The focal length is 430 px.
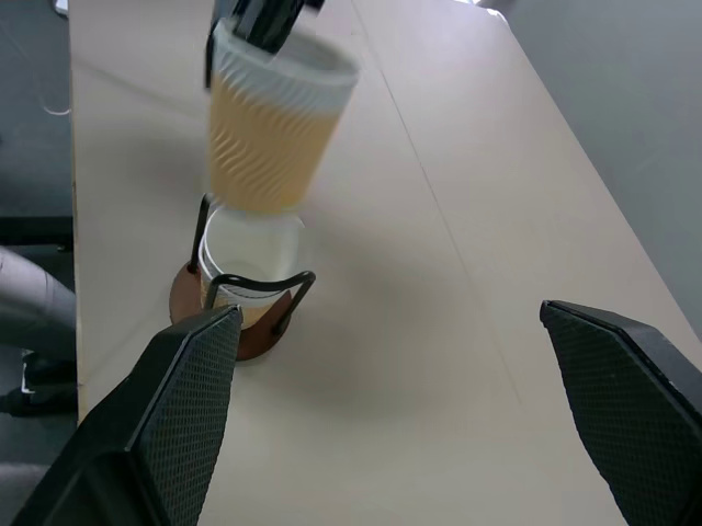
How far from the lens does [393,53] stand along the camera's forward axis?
63.9 cm

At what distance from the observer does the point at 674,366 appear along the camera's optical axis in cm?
6.8

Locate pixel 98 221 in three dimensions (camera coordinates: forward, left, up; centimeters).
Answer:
(36.1, 20.8, 3.6)

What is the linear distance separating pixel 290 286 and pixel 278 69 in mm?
132

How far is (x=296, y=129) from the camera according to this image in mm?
193

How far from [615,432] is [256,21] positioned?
206mm

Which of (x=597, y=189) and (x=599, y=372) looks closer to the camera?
(x=599, y=372)

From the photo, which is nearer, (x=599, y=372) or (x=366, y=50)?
(x=599, y=372)

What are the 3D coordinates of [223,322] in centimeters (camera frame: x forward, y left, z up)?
(9.1, 2.6, -1.2)

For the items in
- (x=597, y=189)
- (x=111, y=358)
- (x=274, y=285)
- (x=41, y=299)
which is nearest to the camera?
(x=274, y=285)

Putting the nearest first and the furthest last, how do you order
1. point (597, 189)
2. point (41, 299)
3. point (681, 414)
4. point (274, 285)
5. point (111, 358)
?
1. point (681, 414)
2. point (274, 285)
3. point (111, 358)
4. point (41, 299)
5. point (597, 189)

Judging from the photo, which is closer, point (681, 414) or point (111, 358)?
point (681, 414)

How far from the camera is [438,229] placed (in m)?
0.519

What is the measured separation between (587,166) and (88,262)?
0.758m

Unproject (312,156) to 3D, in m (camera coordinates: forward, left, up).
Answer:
(0.213, 0.018, 0.053)

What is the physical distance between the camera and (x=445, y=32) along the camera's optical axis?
0.743 meters

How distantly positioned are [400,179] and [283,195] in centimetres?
32.7

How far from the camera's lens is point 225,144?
20.2cm

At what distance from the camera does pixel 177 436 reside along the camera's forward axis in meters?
0.067

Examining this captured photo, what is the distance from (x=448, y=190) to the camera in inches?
21.87

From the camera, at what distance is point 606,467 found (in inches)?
3.12

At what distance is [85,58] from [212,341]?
18.43 inches

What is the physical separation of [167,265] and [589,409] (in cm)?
34.8
